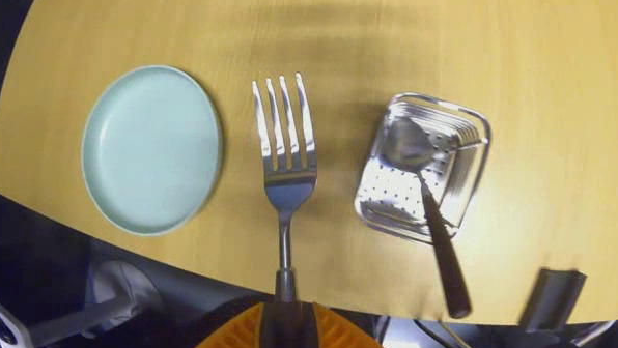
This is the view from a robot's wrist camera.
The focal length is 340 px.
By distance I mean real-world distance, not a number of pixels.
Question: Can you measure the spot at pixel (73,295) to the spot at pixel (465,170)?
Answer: Best guess: 152.5 cm.

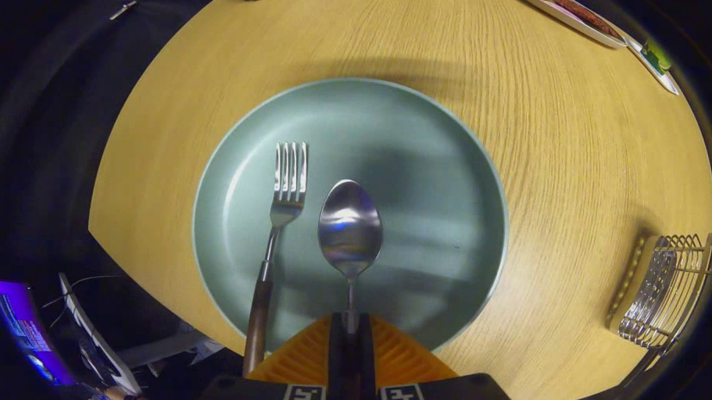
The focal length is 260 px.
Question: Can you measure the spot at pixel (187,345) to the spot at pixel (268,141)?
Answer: Best guess: 120.8 cm.

